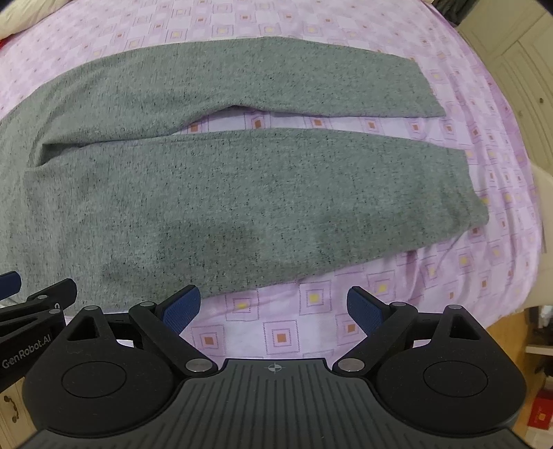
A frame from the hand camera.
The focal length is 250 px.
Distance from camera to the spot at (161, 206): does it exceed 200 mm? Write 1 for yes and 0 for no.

1

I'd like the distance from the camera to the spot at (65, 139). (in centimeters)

22.9

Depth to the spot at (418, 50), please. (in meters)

0.358

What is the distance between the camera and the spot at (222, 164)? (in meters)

0.267

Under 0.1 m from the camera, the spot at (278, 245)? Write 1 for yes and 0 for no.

0

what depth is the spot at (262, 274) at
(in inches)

9.9

